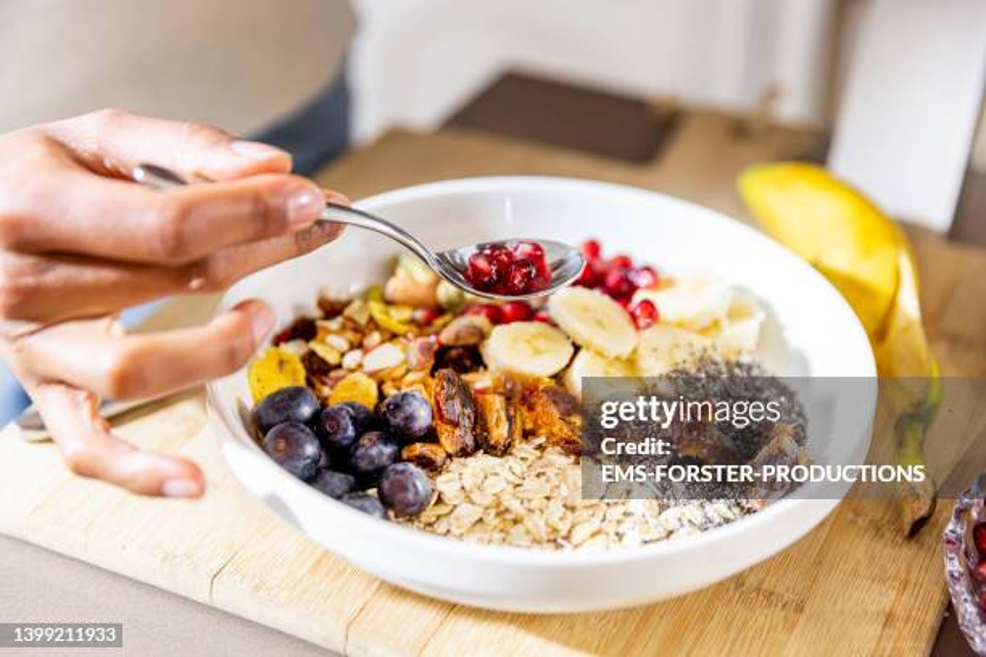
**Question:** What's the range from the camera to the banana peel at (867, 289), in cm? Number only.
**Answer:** 57.6

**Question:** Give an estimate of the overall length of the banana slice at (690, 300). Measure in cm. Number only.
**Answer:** 3.4

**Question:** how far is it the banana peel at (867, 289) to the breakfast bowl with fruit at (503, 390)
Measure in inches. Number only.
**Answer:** 5.8

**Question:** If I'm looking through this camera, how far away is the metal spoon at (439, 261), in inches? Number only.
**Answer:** 20.7

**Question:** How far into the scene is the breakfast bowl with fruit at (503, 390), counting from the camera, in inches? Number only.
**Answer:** 20.2

